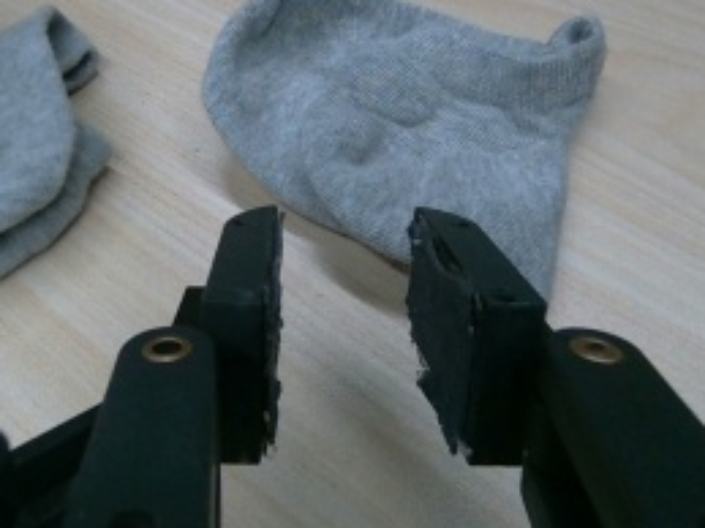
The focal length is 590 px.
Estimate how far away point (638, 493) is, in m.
0.05
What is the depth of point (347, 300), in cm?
13.9
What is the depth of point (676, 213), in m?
0.14
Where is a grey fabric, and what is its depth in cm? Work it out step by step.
Position in the image: (387, 110)
Edges: (209, 73), (564, 154)
Size in pixels = √((564 − 209)² + (154 − 73)²) = 364 px
Real size ≈ 9.2 cm
Depth = focal length × real size / size in pixels = 590 × 9.2 / 364 = 14.9 cm
